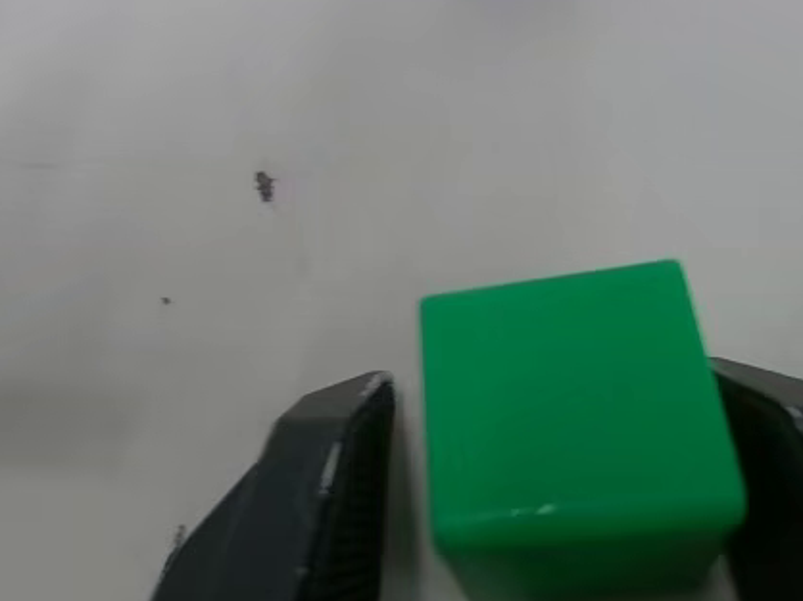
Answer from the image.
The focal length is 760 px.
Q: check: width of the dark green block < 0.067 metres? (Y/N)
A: Y.
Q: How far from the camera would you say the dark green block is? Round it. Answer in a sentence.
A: As far as I can tell, the dark green block is 0.07 metres from the camera.
